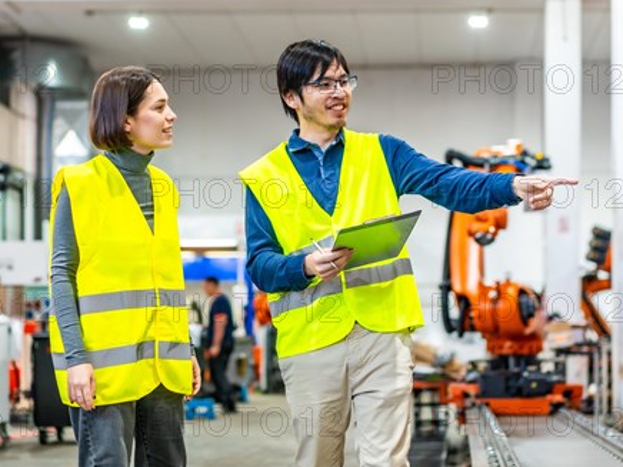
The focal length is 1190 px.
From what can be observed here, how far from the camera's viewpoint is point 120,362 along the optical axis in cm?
308

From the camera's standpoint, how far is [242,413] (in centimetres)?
1374

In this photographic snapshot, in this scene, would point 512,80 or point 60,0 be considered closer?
point 60,0

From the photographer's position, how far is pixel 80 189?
10.3 feet

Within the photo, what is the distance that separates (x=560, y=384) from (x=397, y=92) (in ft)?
38.8

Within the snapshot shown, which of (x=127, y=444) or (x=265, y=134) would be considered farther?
(x=265, y=134)

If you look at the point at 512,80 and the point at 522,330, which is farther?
the point at 512,80

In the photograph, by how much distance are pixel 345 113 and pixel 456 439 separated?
24.8ft

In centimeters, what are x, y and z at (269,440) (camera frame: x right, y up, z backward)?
(-36, -178, -1021)

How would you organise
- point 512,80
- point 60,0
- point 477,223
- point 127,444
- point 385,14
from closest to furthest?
1. point 127,444
2. point 477,223
3. point 60,0
4. point 385,14
5. point 512,80

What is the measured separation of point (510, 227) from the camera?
804 inches

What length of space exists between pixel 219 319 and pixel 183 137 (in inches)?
317

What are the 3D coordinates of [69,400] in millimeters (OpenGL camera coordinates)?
(-623, -430, -3054)

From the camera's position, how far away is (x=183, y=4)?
1281cm

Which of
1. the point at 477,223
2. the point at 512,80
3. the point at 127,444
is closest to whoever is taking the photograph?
the point at 127,444

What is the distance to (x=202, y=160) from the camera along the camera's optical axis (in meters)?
21.3

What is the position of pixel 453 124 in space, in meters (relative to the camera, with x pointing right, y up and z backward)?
(2.50, 1.91, -21.04)

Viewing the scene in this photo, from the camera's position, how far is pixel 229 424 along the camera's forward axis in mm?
12197

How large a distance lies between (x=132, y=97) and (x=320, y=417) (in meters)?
0.99

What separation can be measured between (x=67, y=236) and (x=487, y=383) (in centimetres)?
716

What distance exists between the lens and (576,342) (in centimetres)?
1130

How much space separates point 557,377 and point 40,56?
11269 mm

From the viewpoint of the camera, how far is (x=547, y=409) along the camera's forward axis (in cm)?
963
